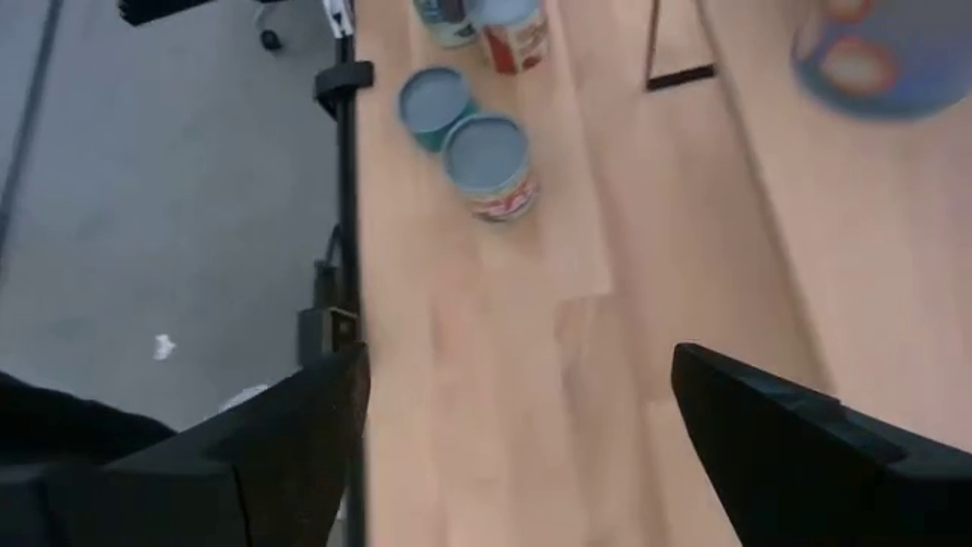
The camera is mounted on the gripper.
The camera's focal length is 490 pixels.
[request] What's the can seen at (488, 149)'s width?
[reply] approx. 0.055 m
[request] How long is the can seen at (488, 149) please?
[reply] approx. 0.079 m
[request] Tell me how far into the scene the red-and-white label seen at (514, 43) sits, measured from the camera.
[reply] approx. 0.390 m
